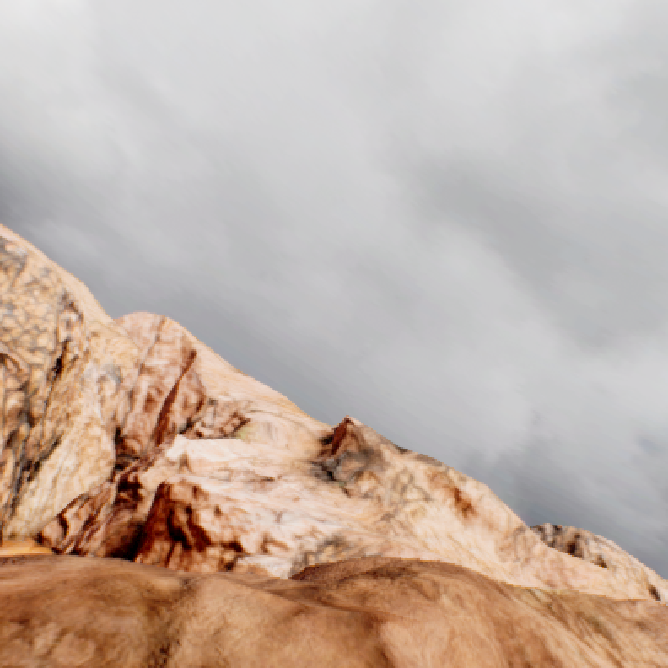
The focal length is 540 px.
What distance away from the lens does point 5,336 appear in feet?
99.5

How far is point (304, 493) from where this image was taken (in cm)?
3235

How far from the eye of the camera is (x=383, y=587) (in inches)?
246

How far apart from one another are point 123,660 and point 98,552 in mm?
28647

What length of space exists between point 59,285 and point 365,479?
72.8 feet

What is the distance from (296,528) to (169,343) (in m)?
28.9

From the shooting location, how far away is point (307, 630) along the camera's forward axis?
4408 millimetres

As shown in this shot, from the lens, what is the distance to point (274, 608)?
4.66 metres

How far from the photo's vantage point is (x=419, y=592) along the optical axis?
20.1 ft

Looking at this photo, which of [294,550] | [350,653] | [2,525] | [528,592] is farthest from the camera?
[2,525]

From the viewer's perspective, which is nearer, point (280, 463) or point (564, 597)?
point (564, 597)

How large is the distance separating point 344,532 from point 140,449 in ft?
75.6

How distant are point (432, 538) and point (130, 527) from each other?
17.3 m

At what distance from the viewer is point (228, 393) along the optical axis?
142 feet

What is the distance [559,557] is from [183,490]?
85.0ft

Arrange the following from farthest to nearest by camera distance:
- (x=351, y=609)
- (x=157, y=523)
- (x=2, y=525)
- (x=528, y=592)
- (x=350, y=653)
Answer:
(x=2, y=525), (x=157, y=523), (x=528, y=592), (x=351, y=609), (x=350, y=653)

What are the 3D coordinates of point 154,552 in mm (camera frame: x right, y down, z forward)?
(-8827, 10969, 25937)

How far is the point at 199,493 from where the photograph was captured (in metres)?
26.0

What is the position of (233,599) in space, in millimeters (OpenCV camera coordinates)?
(-924, 2488, 4766)

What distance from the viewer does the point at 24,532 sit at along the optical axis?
3378cm

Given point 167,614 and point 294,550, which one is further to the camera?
point 294,550

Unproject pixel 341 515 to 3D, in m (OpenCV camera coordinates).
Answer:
(0.48, 10.78, 30.35)

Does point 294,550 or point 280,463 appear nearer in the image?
point 294,550
